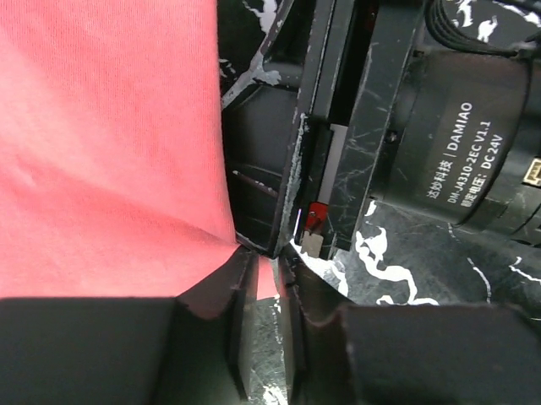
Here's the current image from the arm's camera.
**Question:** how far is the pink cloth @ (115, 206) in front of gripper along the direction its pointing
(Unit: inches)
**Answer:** 0.5 in

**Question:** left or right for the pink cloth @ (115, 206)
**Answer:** left

